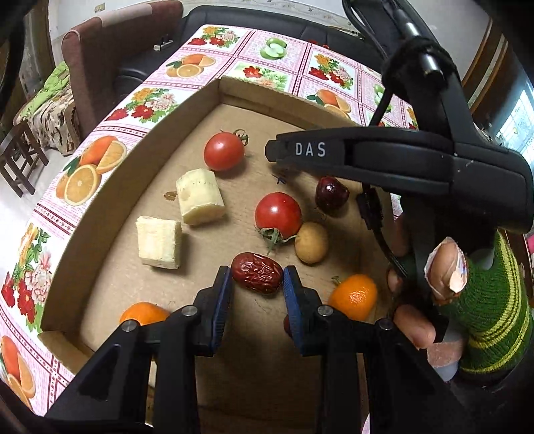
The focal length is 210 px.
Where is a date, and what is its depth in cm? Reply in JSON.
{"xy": [257, 273], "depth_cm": 11.5}
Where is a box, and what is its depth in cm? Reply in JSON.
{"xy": [110, 207], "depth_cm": 11.9}
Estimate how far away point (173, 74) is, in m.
0.249
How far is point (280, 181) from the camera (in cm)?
17.9
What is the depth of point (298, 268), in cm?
14.4
